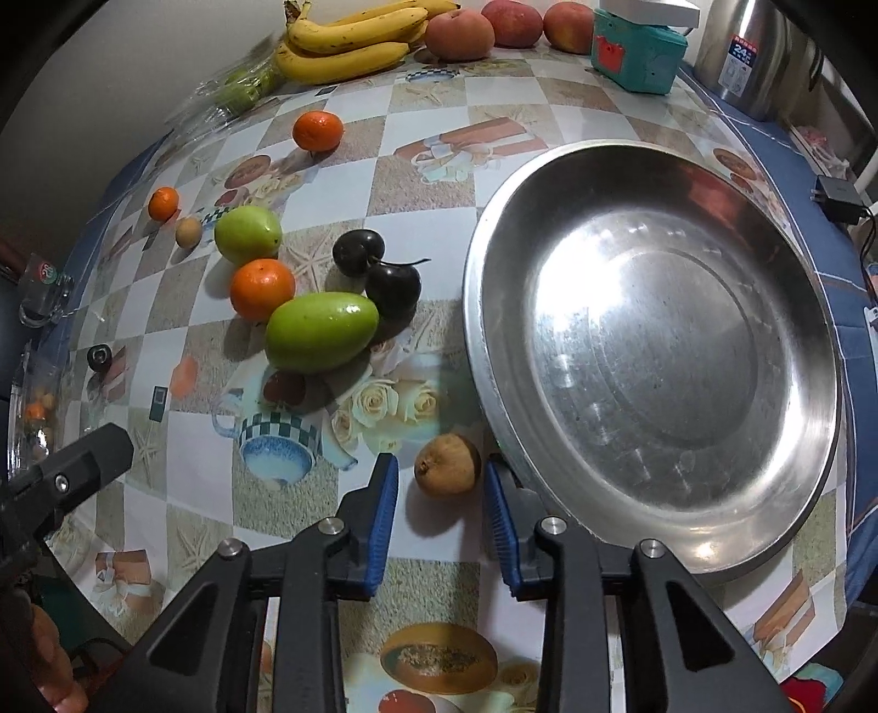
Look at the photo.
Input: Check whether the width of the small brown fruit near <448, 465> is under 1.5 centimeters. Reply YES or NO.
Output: NO
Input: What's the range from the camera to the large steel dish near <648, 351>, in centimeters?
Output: 14.2
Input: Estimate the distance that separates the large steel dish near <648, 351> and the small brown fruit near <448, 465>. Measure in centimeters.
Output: 11.2
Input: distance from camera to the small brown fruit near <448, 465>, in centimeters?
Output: 12.0
